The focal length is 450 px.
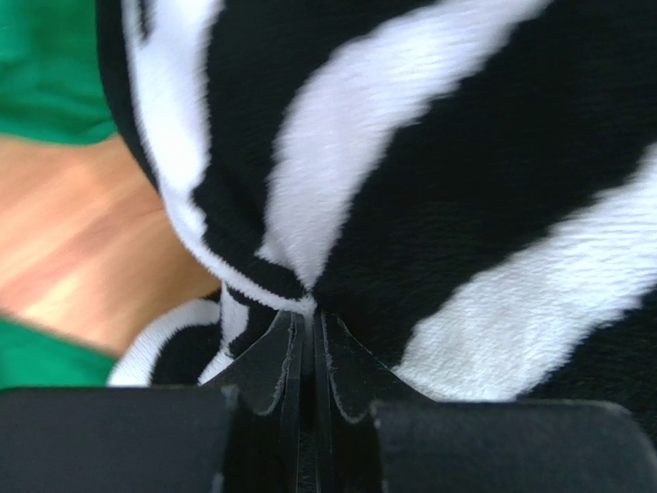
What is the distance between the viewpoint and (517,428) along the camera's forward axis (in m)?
0.032

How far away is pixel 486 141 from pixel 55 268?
0.215m

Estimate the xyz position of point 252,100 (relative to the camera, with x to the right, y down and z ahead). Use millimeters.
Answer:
(-19, -36, 109)

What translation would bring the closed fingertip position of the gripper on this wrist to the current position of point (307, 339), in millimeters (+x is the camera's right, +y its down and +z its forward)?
(1, 2, -41)

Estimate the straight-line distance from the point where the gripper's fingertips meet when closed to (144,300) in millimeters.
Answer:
133

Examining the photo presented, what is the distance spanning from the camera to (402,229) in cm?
10.8

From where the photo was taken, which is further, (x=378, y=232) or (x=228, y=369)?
(x=378, y=232)

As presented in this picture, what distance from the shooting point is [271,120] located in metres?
0.109

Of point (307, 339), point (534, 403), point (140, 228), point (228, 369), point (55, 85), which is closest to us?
point (534, 403)

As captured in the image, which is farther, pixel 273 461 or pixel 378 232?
pixel 378 232

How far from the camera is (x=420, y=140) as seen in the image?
0.100 meters

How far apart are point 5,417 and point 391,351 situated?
0.315 ft

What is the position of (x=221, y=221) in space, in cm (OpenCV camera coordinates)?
(-3.0, -0.7, 12.4)

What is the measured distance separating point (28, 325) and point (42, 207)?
62 millimetres

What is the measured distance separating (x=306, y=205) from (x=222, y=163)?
0.027 m

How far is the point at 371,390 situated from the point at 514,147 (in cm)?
6.0

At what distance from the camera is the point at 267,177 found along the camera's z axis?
11.5 cm

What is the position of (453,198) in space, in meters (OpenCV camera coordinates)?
(0.028, -0.011, 0.102)

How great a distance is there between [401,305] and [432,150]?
39 millimetres

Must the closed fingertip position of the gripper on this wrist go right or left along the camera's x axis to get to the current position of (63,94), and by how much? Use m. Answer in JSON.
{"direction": "left", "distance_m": 0.113}

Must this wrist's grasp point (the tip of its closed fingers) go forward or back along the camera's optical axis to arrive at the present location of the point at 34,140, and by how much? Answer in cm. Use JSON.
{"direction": "forward", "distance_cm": 4.8}

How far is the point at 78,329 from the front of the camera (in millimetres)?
231

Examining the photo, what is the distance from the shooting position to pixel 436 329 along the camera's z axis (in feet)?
0.368

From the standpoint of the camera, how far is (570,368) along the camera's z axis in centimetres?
10.8

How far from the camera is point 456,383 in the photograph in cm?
11.5

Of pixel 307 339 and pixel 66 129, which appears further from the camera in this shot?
pixel 66 129

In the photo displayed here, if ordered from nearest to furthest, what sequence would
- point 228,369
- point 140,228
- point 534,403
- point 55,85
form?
point 534,403
point 228,369
point 55,85
point 140,228
